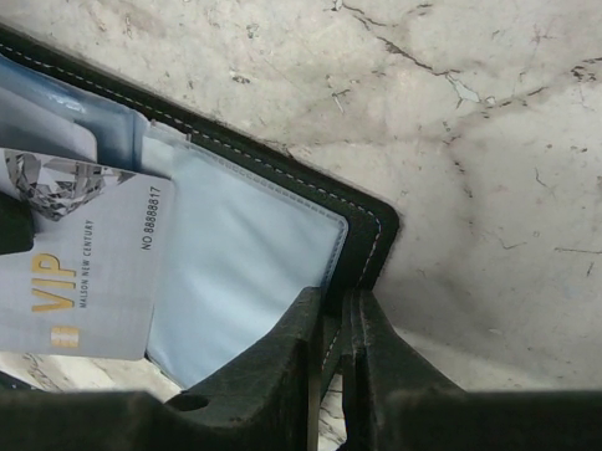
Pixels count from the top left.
<question>Looking at this photo, would you say the surface at <448, 121> is nearer to the camera than the surface at <49, 405>? Write 1 for yes and 0 for no.</question>
<answer>0</answer>
<question>Estimate the distance that separates the surface at <248, 113> and the surface at <49, 405>.</question>
<answer>The distance is about 4.3 in.</answer>
<question>In three-dimensional space, how far apart are the surface at <454, 29> and the surface at <514, 375>?</question>
<answer>I get 3.6 in.</answer>
<question>From where this photo was taken, how far away is the surface at <454, 29>?</question>
<answer>The depth is 4.1 in.</answer>
<question>I want to know how far the surface at <514, 375> is from the camera.</question>
<answer>Roughly 5.5 in.</answer>
<question>What distance separates the surface at <381, 251> from the camera?</question>
<answer>5.4 in or so.</answer>
